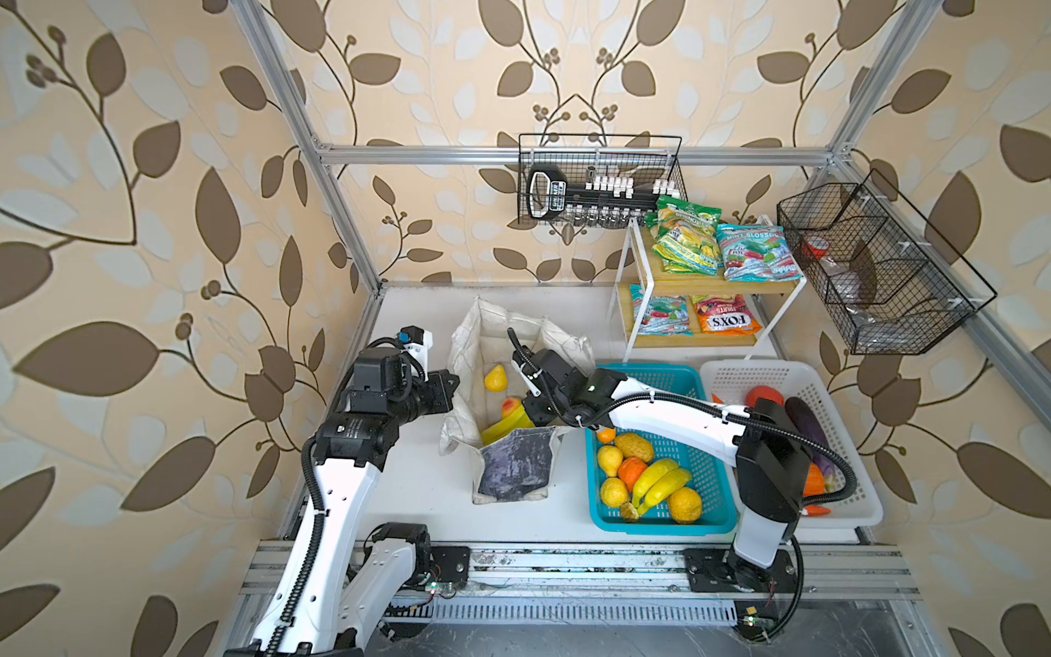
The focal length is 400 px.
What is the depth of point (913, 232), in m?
0.740
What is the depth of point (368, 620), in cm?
50.3
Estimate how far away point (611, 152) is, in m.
0.915
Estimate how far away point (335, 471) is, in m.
0.465
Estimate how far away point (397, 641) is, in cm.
68.5
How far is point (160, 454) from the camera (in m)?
0.583
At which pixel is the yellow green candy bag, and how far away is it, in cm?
(688, 236), 76.6 cm
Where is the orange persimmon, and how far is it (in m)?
(629, 471), 0.815 m
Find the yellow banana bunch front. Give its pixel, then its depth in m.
(658, 480), 0.787 m
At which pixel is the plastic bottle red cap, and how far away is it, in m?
(814, 247), 0.824 m
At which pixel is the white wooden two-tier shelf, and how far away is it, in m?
(740, 284), 0.757 m
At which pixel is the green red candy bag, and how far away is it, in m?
(664, 316), 0.901 m
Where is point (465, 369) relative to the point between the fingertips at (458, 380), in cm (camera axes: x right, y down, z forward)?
0.5, -1.6, 4.4
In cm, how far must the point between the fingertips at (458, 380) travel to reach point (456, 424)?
8.6
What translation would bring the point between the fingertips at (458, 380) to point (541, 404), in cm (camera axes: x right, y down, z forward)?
15.3, 4.3, -0.7
